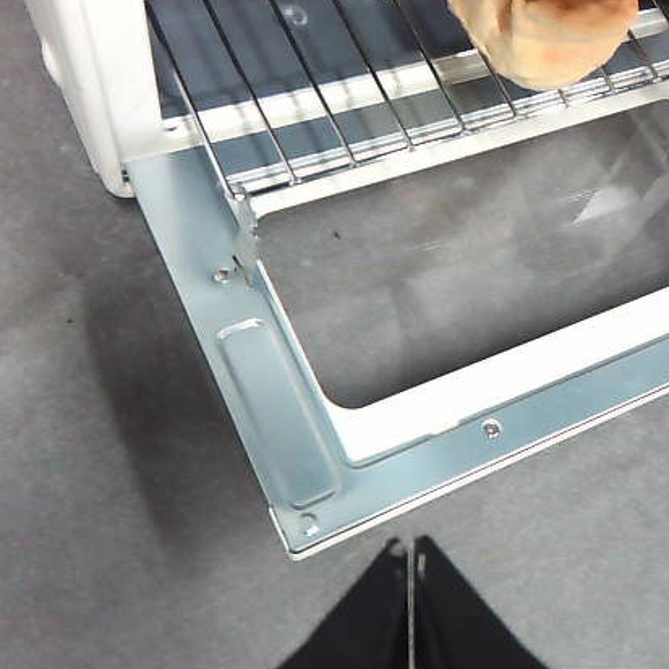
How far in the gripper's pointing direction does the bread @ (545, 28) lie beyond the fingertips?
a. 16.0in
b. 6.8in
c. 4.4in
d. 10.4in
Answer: b. 6.8in
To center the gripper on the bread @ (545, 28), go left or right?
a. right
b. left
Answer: a. right
